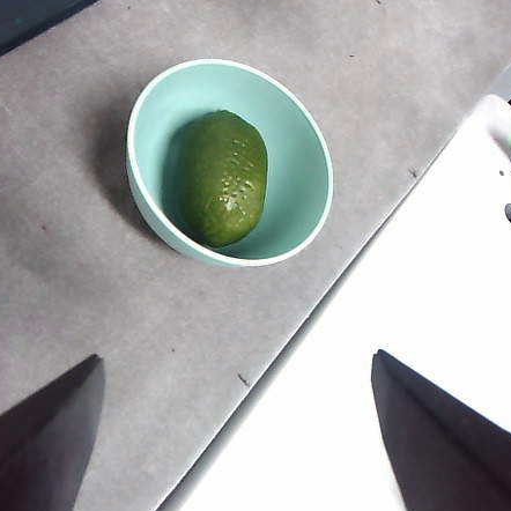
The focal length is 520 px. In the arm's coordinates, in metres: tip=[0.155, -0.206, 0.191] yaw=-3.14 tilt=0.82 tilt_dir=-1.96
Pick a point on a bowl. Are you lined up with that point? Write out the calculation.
Bowl: at (296, 183)
Spot straight below the gripper: (117, 417)
Offset right in the image ≈ 0.090 m
Offset up in the image ≈ 0.135 m
Image right, in the arm's axes = (cos(yaw), sin(yaw)) = (cos(-3.14), sin(-3.14)) = (-1.000, -0.002)
Image up, in the arm's axes = (-sin(yaw), cos(yaw)) = (0.002, -1.000)
Move = offset right × image right + offset up × image up = 0.090 × (-1.000, -0.002) + 0.135 × (0.002, -1.000) = (-0.090, -0.135) m
Goal = tip + move = (0.155, -0.206) + (-0.090, -0.135) = (0.065, -0.341) m
Distance to move = √((-0.090)² + (-0.135)²) = 0.162 m
Lined up (within 0.02 m)? 0.162 ≥ 0.02, so no
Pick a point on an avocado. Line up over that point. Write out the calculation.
Avocado: at (222, 178)
Spot straight below the gripper: (117, 417)
Offset right in the image ≈ 0.037 m
Offset up in the image ≈ 0.119 m
Image right, in the arm's axes = (cos(yaw), sin(yaw)) = (cos(-3.14), sin(-3.14)) = (-1.000, -0.002)
Image up, in the arm's axes = (-sin(yaw), cos(yaw)) = (0.002, -1.000)
Move = offset right × image right + offset up × image up = 0.037 × (-1.000, -0.002) + 0.119 × (0.002, -1.000) = (-0.037, -0.119) m
Goal = tip + move = (0.155, -0.206) + (-0.037, -0.119) = (0.118, -0.325) m
Distance to move = √((-0.037)² + (-0.119)²) = 0.125 m
Already lined up (within 0.02 m)? 0.125 ≥ 0.02, so no
